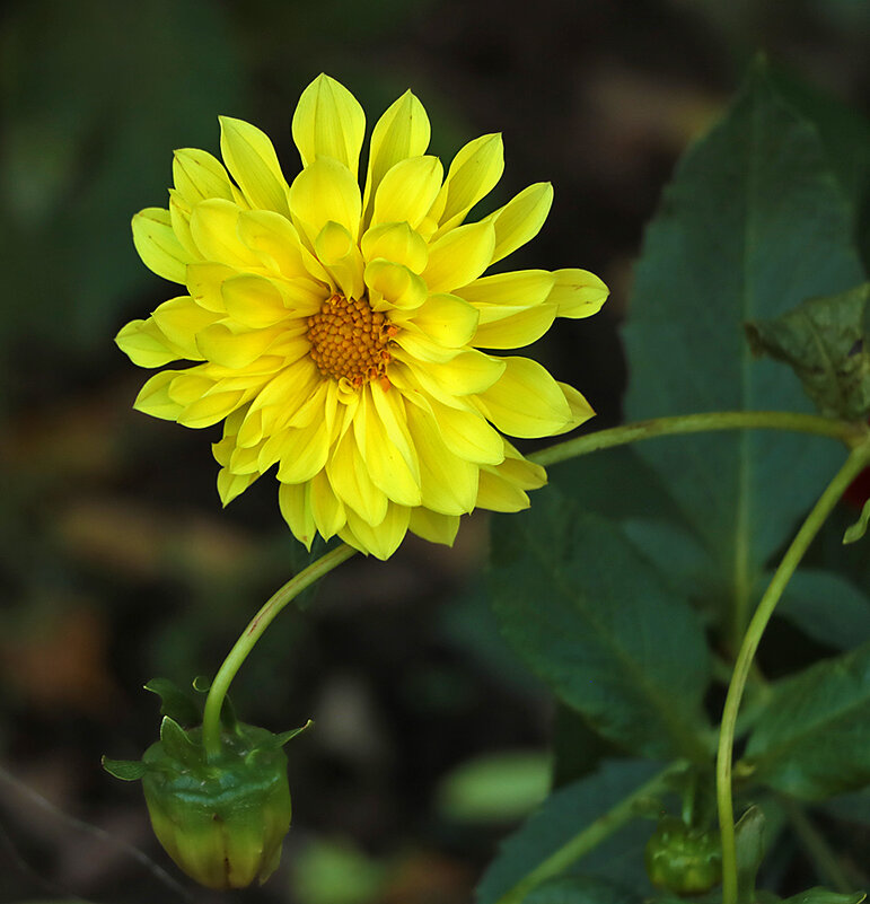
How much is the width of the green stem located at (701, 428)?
0.3 centimetres
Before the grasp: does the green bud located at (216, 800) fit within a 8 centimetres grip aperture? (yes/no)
yes
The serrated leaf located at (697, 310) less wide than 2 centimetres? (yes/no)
no
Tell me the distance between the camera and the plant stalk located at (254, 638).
30.7 centimetres
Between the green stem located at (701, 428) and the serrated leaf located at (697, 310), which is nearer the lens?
the green stem
